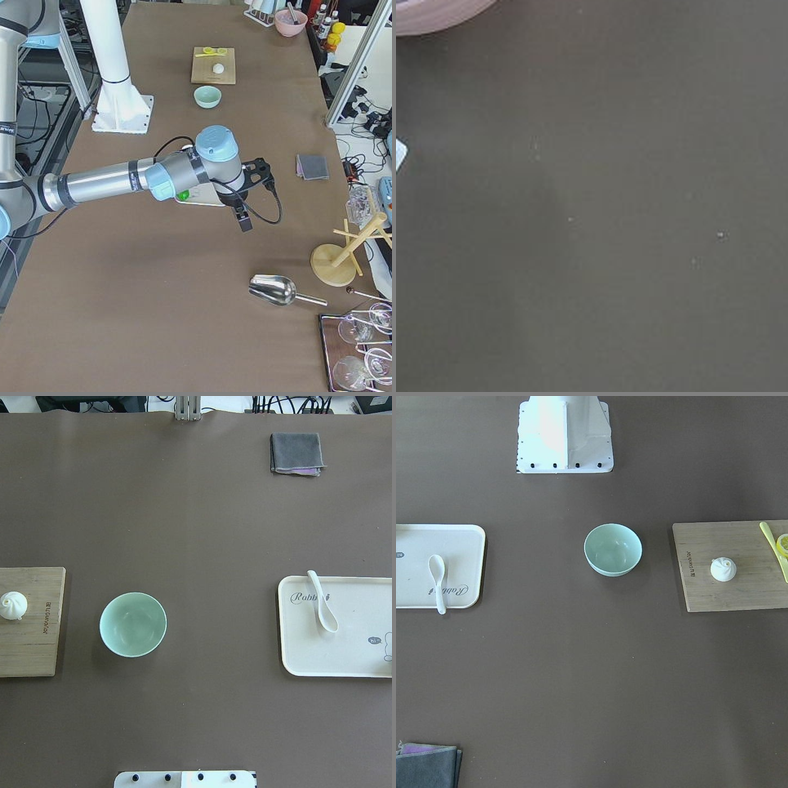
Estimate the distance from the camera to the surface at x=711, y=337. 43.9 centimeters
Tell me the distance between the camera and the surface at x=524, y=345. 45.7 centimeters
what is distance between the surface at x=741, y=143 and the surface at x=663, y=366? 13.7 centimeters
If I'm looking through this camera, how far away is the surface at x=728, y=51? 47.9 centimeters
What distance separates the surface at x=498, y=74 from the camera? 50.2 centimeters
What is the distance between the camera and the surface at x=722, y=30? 48.3 centimeters
